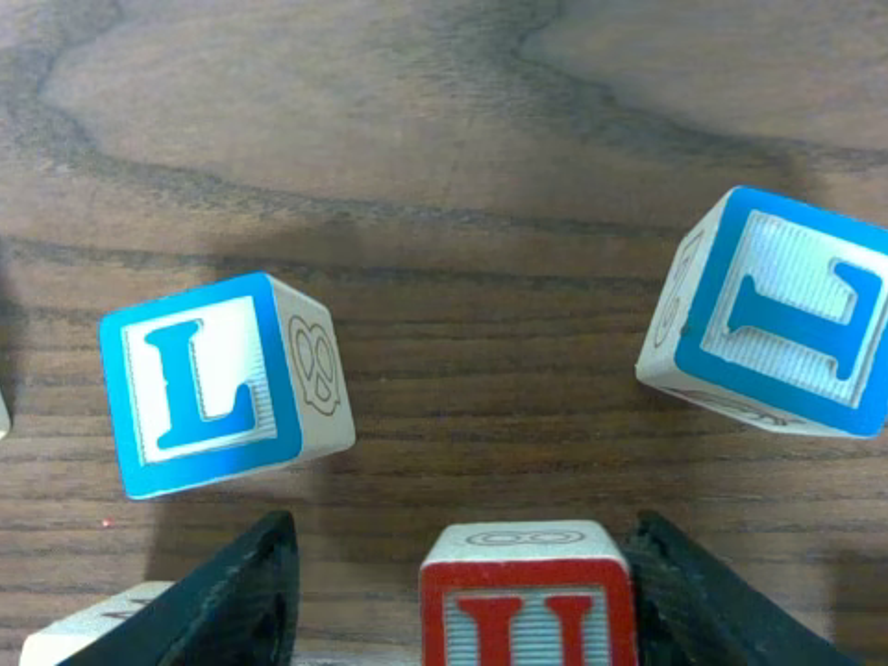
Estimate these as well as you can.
alignment move for the block near [226, 394]? left 3.4 centimeters, then up 2.3 centimeters
how far ahead of the gripper tips is the block near [226, 394] along its axis ~0.8 centimeters
Sideways distance, fingertips to the cube near [522, 581]? right 1.0 centimeters
